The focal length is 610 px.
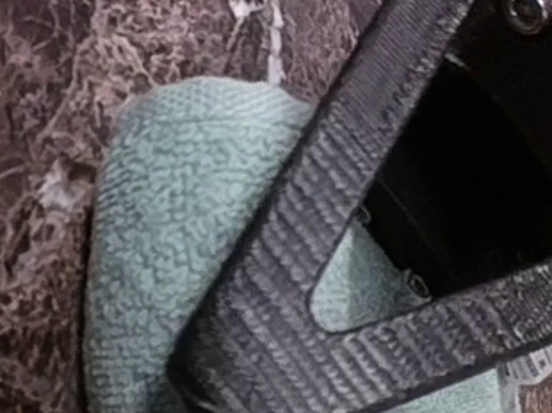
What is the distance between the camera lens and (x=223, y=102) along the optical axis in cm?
8.9

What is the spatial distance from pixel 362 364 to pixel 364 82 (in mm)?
32

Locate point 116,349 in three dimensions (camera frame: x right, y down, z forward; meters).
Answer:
(-0.023, 0.021, 0.085)

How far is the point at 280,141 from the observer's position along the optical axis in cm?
8.8

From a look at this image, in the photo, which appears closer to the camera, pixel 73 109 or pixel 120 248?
pixel 120 248

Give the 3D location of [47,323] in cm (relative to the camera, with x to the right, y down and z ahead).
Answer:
(-3.9, 2.0, 9.8)

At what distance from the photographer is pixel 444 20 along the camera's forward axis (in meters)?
0.071

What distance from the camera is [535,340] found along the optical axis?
0.066 m

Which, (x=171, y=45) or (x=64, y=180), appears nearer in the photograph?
(x=64, y=180)

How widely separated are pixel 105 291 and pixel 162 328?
12 millimetres

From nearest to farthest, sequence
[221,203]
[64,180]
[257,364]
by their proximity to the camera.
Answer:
[257,364] → [221,203] → [64,180]

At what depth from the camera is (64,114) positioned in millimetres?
111

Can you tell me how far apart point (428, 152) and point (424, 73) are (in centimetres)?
5.3

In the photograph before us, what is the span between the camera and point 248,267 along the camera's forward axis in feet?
0.215

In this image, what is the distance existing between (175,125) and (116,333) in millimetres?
32

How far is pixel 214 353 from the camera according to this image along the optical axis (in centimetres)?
6.4

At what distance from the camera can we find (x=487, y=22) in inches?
3.16

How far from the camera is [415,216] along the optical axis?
118mm

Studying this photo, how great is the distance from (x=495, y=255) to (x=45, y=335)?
0.289ft

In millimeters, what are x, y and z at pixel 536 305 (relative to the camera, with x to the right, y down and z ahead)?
(30, 11, 66)

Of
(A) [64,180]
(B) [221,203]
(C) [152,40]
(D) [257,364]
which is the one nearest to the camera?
(D) [257,364]

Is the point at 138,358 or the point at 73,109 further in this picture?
the point at 73,109
